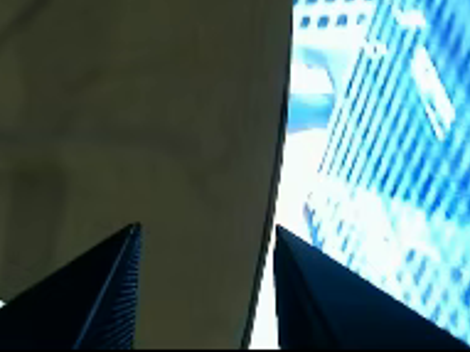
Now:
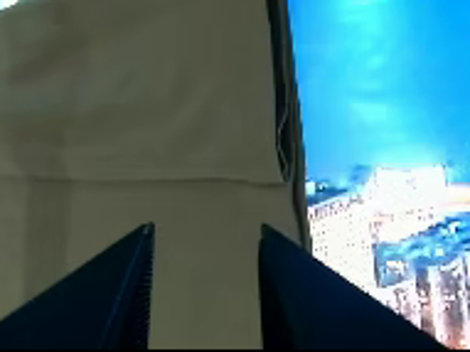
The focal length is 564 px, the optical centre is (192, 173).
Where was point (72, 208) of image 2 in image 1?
[79, 190]
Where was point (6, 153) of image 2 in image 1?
[3, 115]
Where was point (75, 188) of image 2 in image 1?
[84, 167]
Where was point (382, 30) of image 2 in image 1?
out of view
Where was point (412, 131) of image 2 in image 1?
out of view
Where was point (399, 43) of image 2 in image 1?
out of view
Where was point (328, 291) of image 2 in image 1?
on the gripper
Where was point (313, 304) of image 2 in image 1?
on the gripper
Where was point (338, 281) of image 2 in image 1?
on the gripper
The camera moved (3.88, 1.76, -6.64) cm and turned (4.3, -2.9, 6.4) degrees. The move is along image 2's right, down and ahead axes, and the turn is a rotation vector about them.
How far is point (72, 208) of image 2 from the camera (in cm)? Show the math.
In image 1: (79, 190)
Lens distortion: small
Without the rotation = (79, 190) rotated by (-4.3, 2.9, -6.4) degrees = (113, 243)
Disparity in x = 113 − 72 = 41 px
Pixels from centre = 113 − 192 = -79 px
Depth = (focal length × move right − pixels from centre × move ahead) / disparity = (564 × 3.88 − (-79) × (-6.64)) / 41 = (2188.32 − 524.56) / 41 = 1663.76 / 41 = 40.6 cm
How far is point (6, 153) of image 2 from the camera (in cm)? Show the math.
In image 1: (3, 115)
Lens distortion: small
Without the rotation = (3, 115) rotated by (-4.3, 2.9, -6.4) degrees = (32, 177)
Disparity in x = 32 − 6 = 26 px
Pixels from centre = 32 − 192 = -160 px
Depth = (focal length × move right − pixels from centre × move ahead) / disparity = (564 × 3.88 − (-160) × (-6.64)) / 26 = (2188.32 − 1062.4) / 26 = 1125.92 / 26 = 43.3 cm
